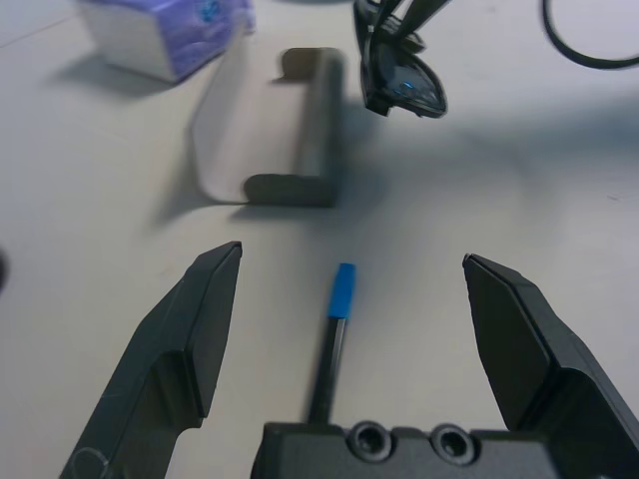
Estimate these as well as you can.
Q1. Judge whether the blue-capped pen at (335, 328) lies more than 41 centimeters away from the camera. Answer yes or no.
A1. No

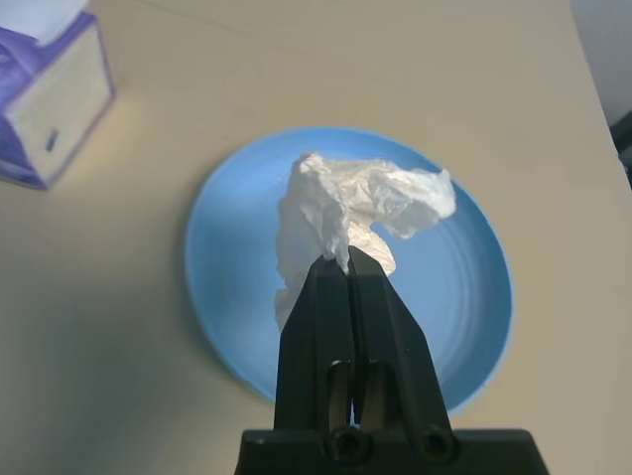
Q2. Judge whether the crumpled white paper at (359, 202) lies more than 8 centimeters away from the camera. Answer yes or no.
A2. Yes

